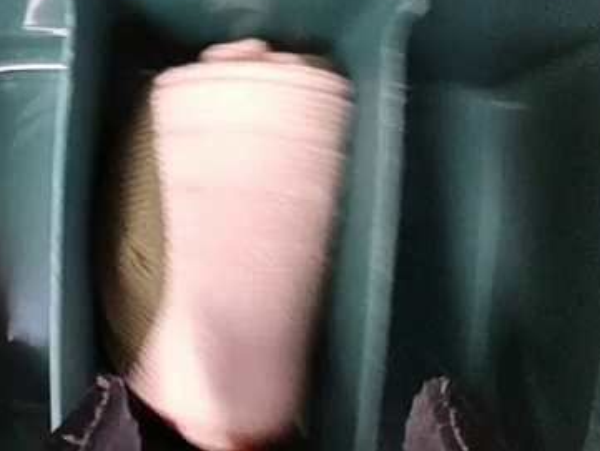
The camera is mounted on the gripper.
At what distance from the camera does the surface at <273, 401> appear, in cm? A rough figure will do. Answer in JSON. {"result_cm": 12}
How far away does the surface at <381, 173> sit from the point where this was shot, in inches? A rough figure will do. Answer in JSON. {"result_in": 4}
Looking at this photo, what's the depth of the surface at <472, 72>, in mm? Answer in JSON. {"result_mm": 156}
